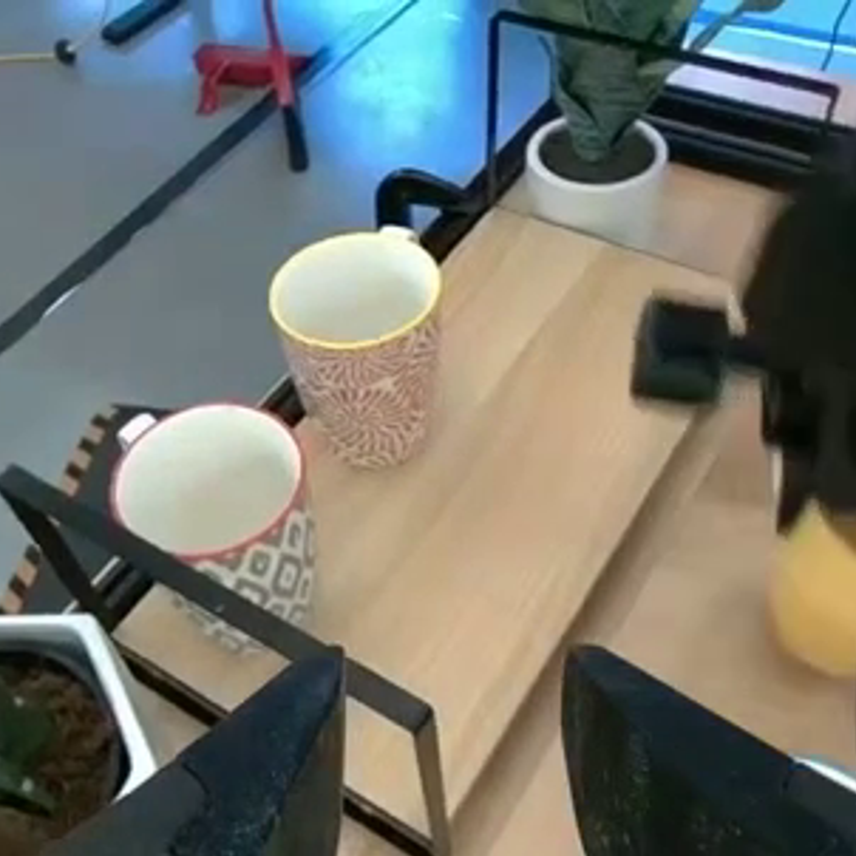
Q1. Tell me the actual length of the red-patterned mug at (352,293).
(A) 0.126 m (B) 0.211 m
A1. (A)

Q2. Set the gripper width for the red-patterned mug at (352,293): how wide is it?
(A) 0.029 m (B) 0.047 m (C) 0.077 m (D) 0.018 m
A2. (C)

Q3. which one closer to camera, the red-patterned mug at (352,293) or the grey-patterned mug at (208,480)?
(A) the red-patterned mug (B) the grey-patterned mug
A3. (B)

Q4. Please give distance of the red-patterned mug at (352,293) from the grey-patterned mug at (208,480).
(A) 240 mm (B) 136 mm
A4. (B)

